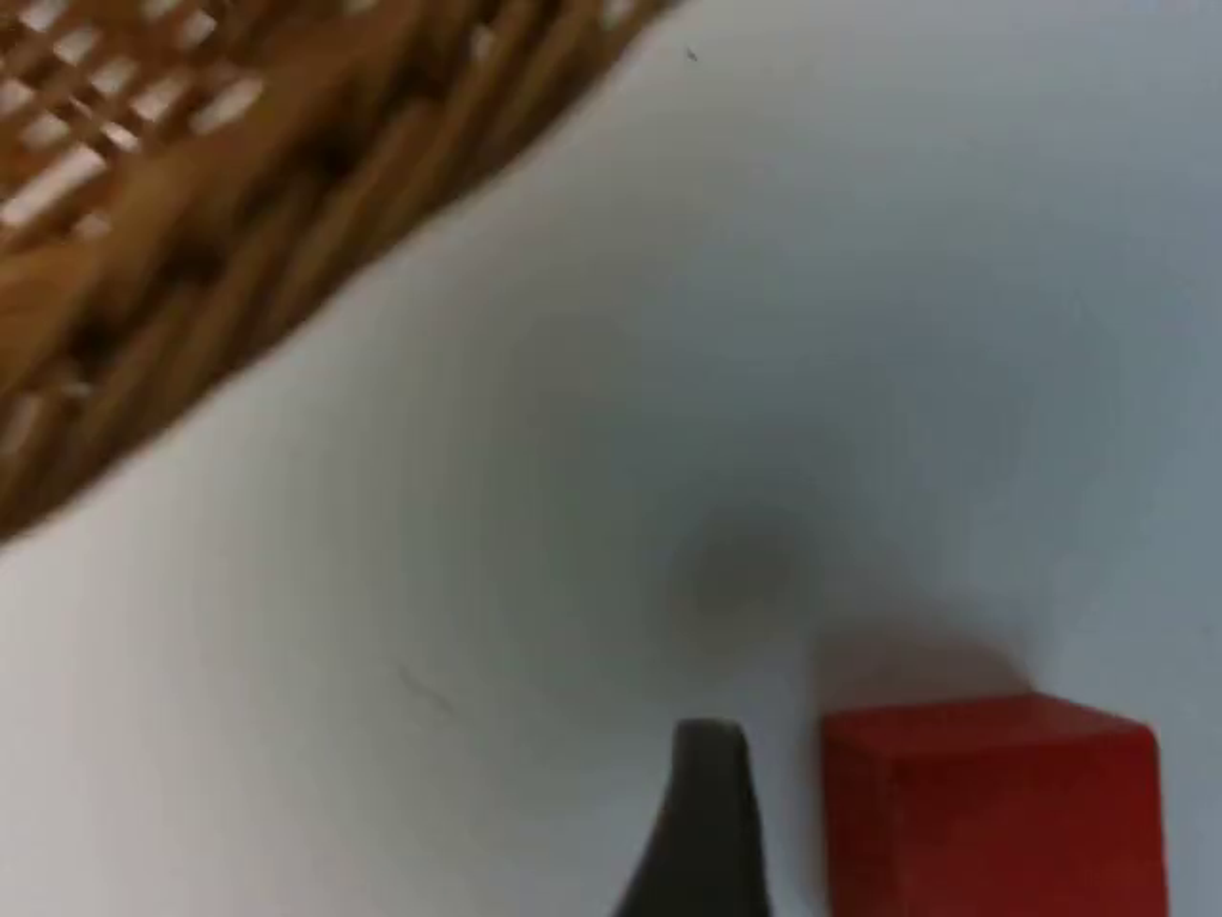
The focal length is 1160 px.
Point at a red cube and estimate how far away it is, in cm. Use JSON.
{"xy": [1007, 807], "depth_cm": 21.0}
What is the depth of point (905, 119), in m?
0.27
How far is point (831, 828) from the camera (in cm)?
25.1
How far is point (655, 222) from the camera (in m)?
0.26
